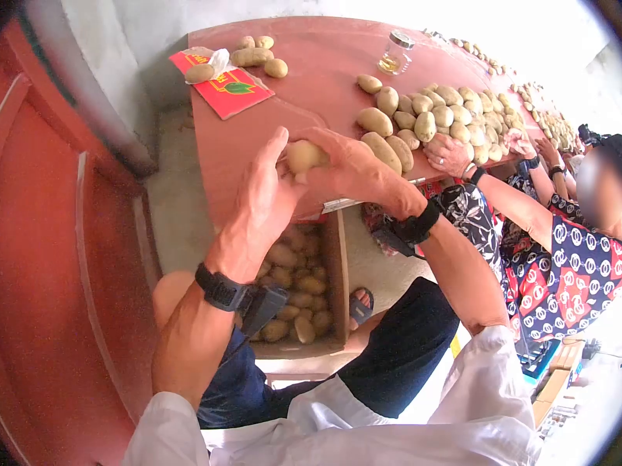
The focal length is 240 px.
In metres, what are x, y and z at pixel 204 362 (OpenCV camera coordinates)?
(-0.126, 0.156, 0.235)

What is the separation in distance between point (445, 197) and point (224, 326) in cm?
52.6

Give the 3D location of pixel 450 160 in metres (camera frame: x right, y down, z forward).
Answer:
(0.336, -0.175, 0.482)

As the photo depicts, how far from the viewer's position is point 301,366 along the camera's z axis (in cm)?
71.4

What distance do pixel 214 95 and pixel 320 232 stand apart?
1.671 ft

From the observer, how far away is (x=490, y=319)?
0.241 meters

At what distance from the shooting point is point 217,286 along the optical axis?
23.5 centimetres

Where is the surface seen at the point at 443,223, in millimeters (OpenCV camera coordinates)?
(160, -11, 257)

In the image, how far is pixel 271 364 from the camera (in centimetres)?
70.0

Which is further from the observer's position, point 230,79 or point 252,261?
point 230,79

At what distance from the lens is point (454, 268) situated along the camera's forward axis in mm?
262

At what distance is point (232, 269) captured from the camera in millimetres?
240

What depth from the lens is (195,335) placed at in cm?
22.5

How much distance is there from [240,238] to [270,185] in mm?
64

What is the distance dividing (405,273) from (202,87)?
0.919 metres

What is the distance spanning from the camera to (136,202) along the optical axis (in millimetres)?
643

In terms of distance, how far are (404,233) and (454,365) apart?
21.4 centimetres

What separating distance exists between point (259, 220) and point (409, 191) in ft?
0.574

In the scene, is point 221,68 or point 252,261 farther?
point 221,68

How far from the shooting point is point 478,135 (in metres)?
0.492
